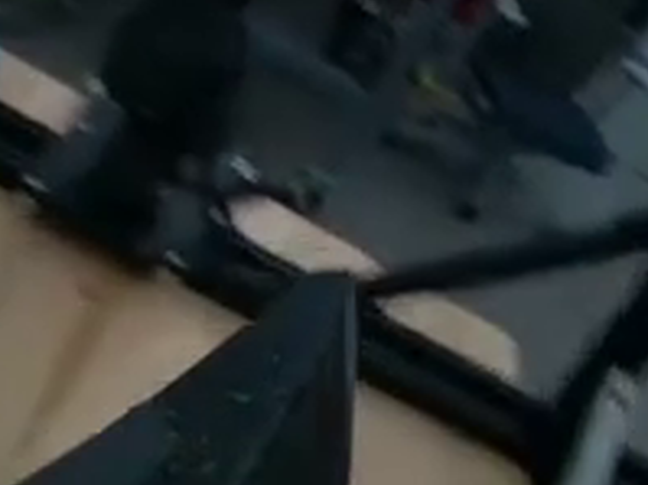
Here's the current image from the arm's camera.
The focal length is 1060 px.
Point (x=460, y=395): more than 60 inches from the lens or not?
No.

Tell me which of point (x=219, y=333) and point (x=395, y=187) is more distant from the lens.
Point (x=395, y=187).

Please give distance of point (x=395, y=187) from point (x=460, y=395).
103.3 inches.

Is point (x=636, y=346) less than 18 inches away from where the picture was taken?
No.

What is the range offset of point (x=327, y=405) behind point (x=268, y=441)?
0.8 inches.

